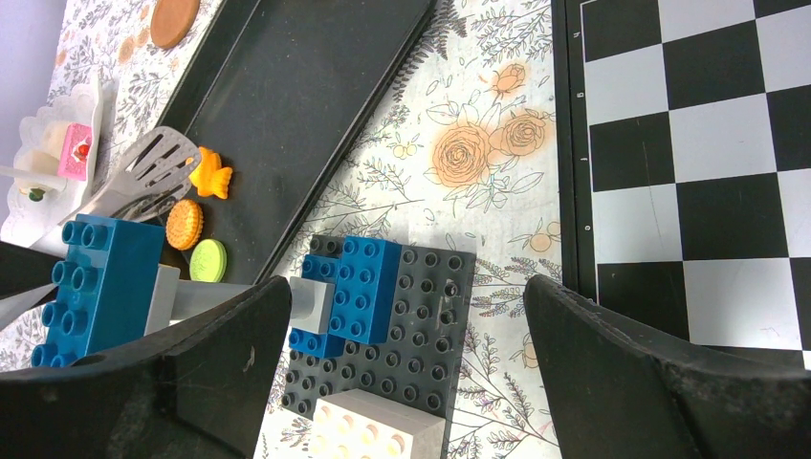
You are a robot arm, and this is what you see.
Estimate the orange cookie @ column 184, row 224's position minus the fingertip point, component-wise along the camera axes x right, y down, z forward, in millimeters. (-212, -28, 239)
